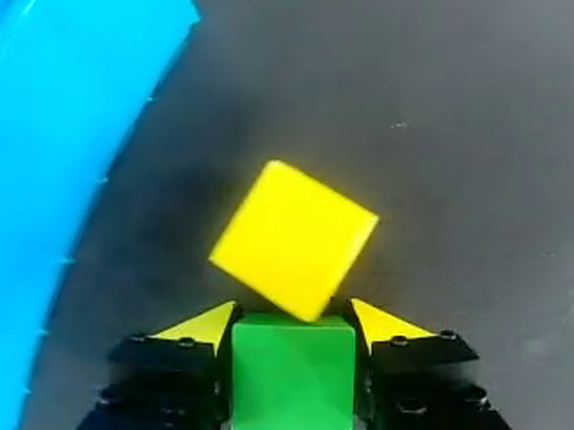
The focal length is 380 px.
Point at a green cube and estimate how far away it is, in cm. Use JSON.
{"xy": [292, 377], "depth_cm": 8.6}
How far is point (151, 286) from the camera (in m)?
0.115
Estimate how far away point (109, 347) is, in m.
0.111
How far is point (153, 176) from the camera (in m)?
0.123
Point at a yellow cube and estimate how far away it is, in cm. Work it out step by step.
Location: (295, 238)
Endpoints: (259, 293), (327, 186)
Size in the image = sqrt((327 - 259)**2 + (293 - 186)**2) = 127 px
Actual size ~ 2.9 cm
Depth = focal length * actual size / size in the image = 380 * 2.9 / 127 = 8.7 cm
